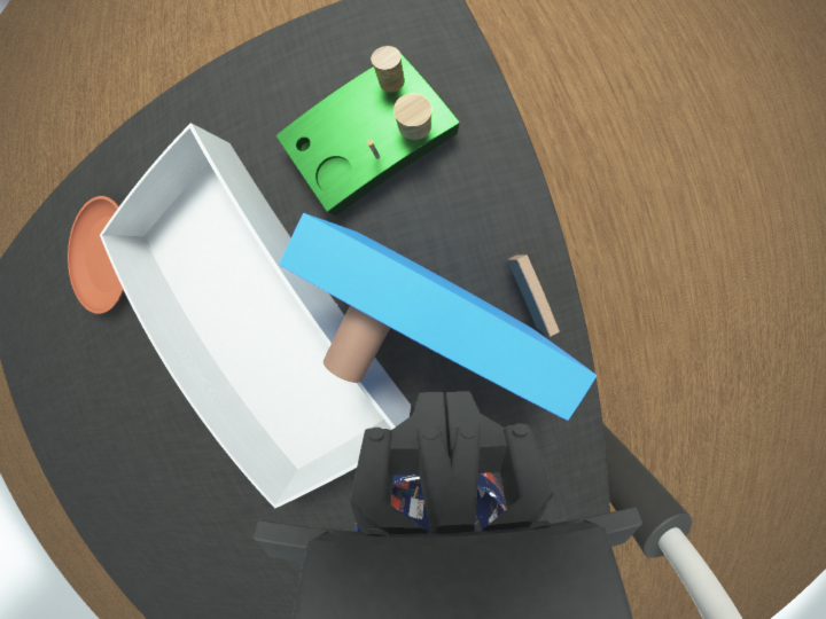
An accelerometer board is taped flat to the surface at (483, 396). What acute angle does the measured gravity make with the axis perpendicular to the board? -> Approx. 0°
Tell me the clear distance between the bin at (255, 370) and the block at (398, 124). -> Approx. 2.0 inches
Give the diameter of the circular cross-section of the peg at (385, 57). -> Approx. 1.0 inches
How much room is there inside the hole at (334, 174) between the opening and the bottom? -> Approx. 0.3 inches
